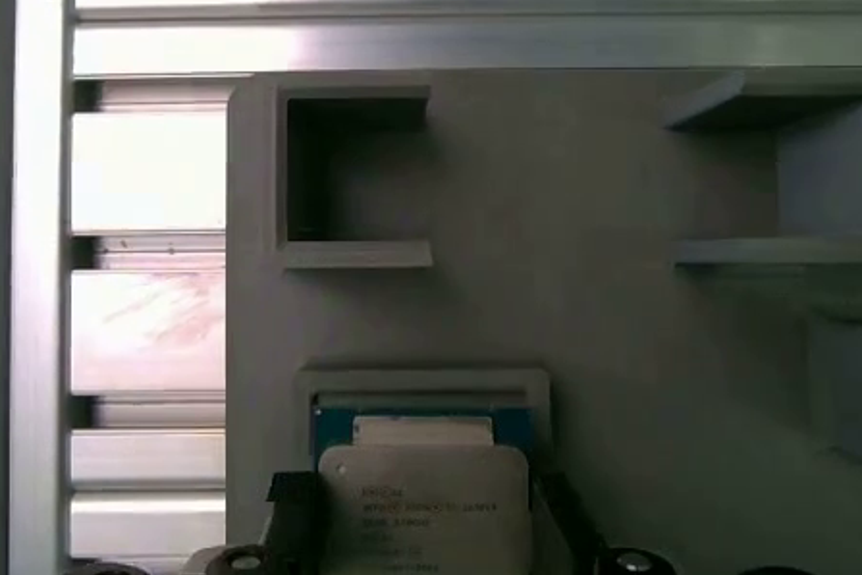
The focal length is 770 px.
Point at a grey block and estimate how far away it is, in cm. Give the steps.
Location: (839, 134)
Edges: (789, 82), (789, 263)
Size in pixels = 263 - 82 = 181 px
Real size ~ 3.6 cm
Distance from the camera = focal length * real size / size in pixels = 770 * 3.6 / 181 = 15.3 cm
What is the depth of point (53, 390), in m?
0.191
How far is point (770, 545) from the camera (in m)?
0.182
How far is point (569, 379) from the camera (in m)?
0.184
